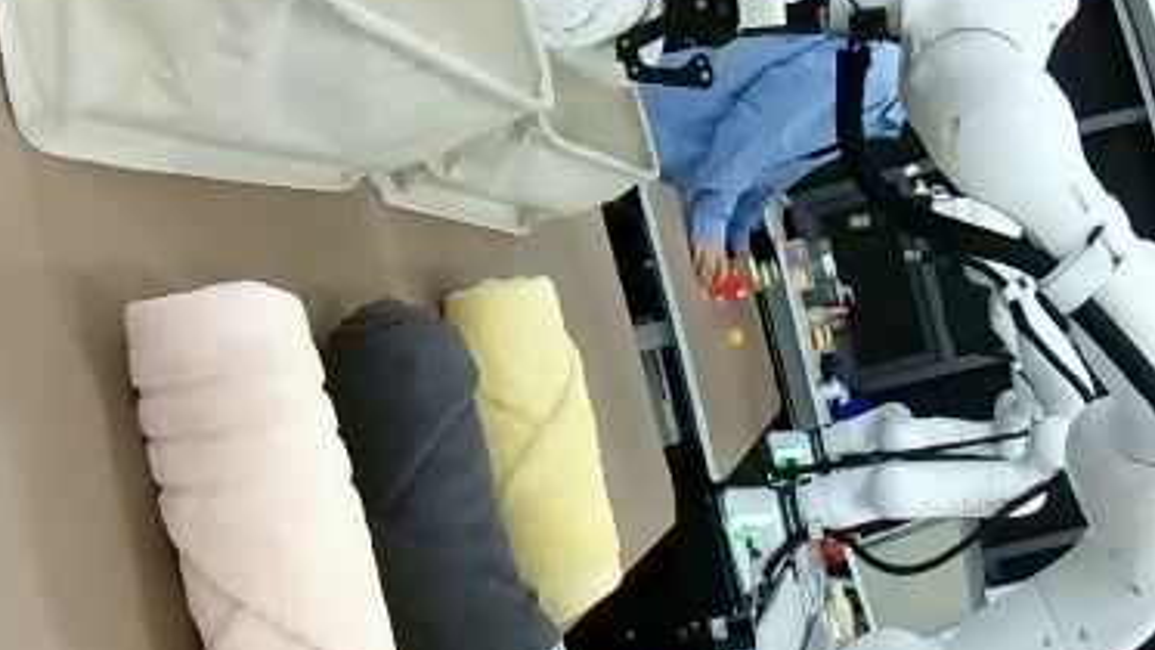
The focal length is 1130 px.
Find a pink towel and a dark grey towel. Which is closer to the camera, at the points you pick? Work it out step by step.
Pink towel: pixel (261, 509), depth: about 40.1 cm
Dark grey towel: pixel (475, 632), depth: about 53.9 cm
Compare the depths: 40.1 < 53.9
Closer: pink towel
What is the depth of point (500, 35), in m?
0.611
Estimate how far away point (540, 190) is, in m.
0.789
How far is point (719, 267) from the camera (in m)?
2.240
